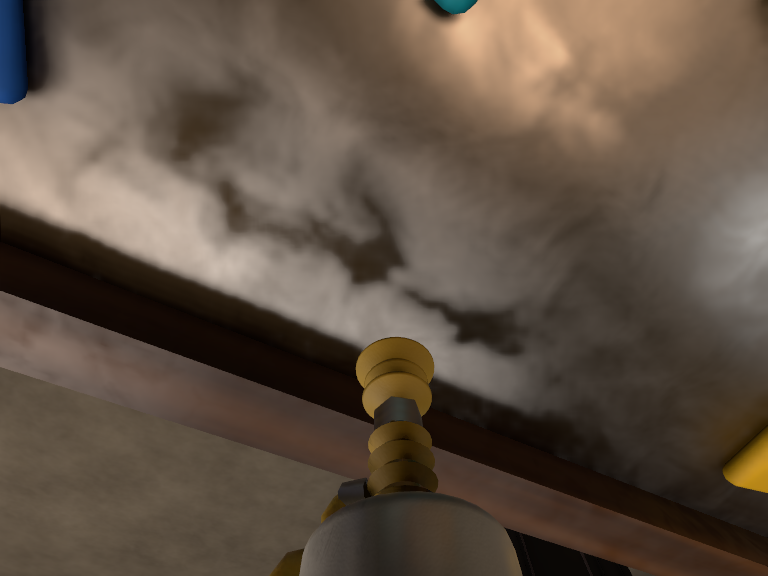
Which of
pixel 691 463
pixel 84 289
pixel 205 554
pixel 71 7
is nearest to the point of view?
pixel 71 7

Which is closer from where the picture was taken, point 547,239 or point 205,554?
point 547,239

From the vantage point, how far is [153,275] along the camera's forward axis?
259mm

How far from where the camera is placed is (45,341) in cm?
23.4

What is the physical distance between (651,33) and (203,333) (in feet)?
1.04

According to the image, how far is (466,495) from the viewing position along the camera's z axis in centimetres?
31.2

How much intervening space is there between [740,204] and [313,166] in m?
0.27

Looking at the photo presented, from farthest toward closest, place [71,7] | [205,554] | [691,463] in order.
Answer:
[205,554] > [691,463] > [71,7]

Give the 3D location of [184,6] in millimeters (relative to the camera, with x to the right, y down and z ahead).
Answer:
(-99, -140, 191)

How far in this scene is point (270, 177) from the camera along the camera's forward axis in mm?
230

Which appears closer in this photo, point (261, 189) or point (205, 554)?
point (261, 189)

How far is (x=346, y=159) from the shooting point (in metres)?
0.23

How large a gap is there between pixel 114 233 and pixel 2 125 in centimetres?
7.6

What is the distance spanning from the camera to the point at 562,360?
300 millimetres

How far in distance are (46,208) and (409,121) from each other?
0.23m

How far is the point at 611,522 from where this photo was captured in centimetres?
33.3

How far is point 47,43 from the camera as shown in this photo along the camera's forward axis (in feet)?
0.65

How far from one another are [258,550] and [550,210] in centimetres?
220.1

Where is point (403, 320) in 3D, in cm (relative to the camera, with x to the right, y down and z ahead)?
(1.4, 2.4, 28.0)

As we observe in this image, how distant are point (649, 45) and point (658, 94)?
0.086 ft

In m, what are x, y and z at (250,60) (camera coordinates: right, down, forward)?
(-0.070, -0.119, 0.202)

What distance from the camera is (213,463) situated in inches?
61.40
